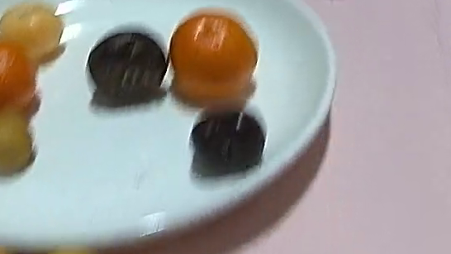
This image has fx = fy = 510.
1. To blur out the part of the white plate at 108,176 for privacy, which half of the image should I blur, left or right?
Left
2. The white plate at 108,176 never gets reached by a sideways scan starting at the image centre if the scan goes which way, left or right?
Right
